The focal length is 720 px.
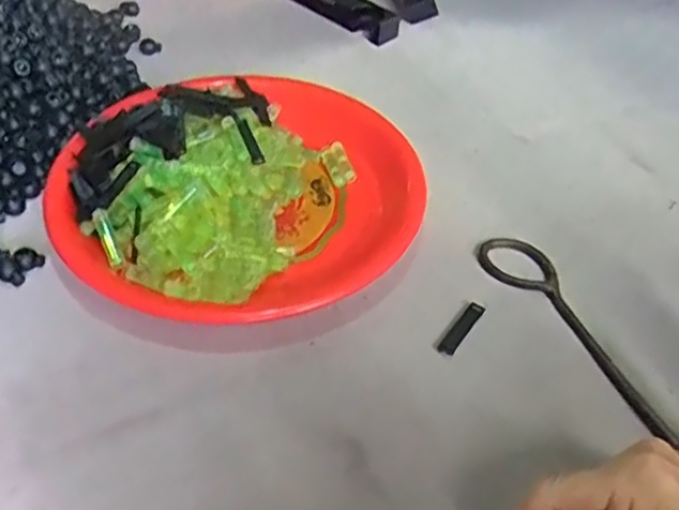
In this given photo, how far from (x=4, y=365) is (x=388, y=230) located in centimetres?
25.4

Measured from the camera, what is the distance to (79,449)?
0.383m

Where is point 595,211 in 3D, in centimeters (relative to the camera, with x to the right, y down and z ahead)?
(19.4, -3.3, 54.2)

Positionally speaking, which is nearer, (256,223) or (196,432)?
(196,432)

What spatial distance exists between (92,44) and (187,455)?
0.410 meters

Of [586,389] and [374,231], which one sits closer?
[586,389]

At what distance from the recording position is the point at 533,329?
1.504 feet

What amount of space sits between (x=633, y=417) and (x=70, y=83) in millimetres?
468

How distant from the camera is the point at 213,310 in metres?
0.434

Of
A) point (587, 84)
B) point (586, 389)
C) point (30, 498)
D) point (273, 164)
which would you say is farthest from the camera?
point (587, 84)

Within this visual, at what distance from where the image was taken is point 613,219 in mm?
542

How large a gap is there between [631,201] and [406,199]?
183 millimetres

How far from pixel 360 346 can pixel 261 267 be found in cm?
8.1

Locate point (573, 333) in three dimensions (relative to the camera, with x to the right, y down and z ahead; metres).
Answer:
(0.148, 0.050, 0.454)

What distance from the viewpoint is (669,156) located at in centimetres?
59.3

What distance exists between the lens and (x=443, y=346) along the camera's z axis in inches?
17.42

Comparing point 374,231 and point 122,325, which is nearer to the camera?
point 122,325

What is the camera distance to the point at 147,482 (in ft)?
1.219

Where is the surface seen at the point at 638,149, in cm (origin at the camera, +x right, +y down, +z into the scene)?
(25.1, -8.8, 60.2)

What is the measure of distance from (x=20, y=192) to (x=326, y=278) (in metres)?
0.232

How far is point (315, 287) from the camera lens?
18.51 inches

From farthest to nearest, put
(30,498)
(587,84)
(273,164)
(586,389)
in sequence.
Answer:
(587,84) > (273,164) > (586,389) > (30,498)

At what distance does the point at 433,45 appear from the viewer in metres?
0.695
